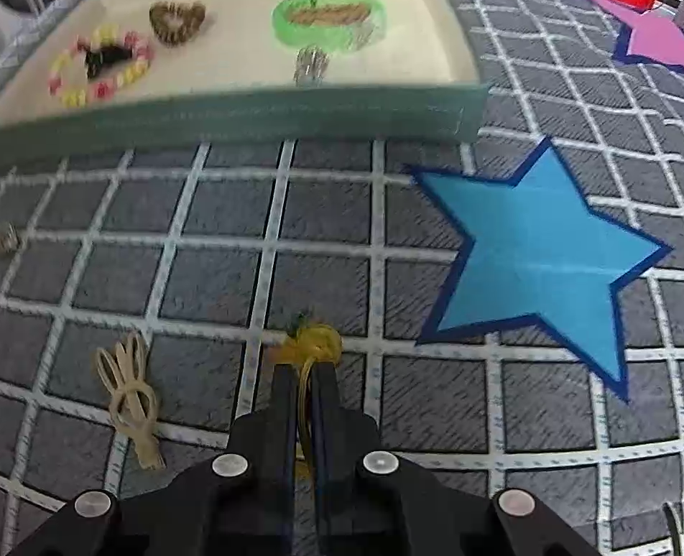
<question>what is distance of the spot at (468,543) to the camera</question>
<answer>roughly 6.3 centimetres</answer>
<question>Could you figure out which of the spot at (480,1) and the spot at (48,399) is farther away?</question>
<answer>the spot at (480,1)</answer>
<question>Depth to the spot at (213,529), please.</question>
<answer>roughly 6.0 centimetres</answer>
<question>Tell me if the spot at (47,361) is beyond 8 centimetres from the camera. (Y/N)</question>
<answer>Y</answer>
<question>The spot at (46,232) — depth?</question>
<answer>roughly 18.1 centimetres</answer>
